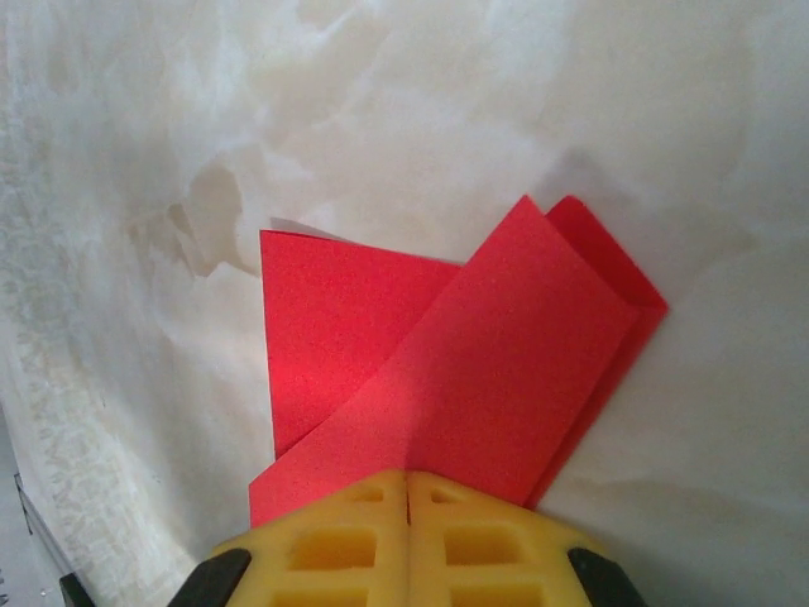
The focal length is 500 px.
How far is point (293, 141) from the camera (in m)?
0.096
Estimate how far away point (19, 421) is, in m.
0.444
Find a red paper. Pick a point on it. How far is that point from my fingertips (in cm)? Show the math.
Where the fingertips would meet: pixel (408, 496), depth ≈ 9.3 cm
Red paper: pixel (475, 398), depth ≈ 7.7 cm
Forward = object depth - fingertip depth = 7.7 - 9.3 = -1.6 cm
Right of the fingertips ≈ 1.0 cm
Down from the fingertips ≈ -2.1 cm
Straight-line distance = sqrt(forward^2 + right^2 + down^2) = sqrt((-1.6)^2 + 1.0^2 + (-2.1)^2) = 2.8 cm
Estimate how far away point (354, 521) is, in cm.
7.1
